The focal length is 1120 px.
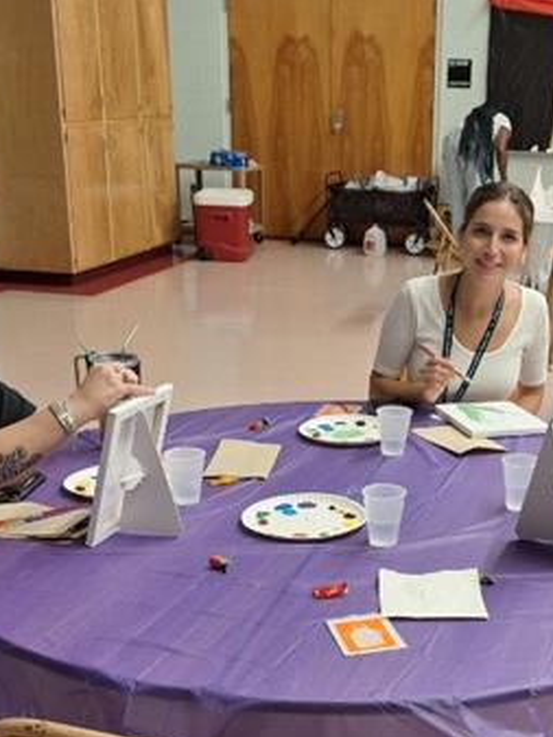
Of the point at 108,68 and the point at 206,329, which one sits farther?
the point at 108,68

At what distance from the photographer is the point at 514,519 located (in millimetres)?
2124

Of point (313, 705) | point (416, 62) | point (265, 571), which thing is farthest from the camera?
point (416, 62)

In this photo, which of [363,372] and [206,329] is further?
[206,329]

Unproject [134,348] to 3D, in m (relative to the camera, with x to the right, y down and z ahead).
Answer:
(-0.84, -0.10, 6.90)

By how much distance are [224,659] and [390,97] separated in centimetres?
938

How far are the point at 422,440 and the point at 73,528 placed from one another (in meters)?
0.88

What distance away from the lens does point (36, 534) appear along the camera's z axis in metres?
2.08

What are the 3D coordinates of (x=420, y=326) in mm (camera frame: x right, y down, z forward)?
(391, -109, 3014)

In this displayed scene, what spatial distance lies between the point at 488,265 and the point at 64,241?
6.00 m

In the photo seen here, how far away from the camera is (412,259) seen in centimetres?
1005

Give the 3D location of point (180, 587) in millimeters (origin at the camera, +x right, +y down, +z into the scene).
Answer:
(-161, 371, 1886)

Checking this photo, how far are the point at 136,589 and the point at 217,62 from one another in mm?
9579

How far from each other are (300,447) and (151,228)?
7451 millimetres

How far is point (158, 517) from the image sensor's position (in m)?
2.09

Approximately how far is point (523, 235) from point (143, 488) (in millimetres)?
1372

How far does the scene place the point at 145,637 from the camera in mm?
1718

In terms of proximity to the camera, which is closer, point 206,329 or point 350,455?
point 350,455

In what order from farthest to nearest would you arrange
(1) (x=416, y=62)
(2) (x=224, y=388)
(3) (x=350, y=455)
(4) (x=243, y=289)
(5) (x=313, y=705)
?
(1) (x=416, y=62) > (4) (x=243, y=289) > (2) (x=224, y=388) > (3) (x=350, y=455) > (5) (x=313, y=705)

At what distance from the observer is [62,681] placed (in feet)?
5.43

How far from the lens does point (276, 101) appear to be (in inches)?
425

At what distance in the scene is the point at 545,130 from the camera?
995cm

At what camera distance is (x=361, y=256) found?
33.2 feet
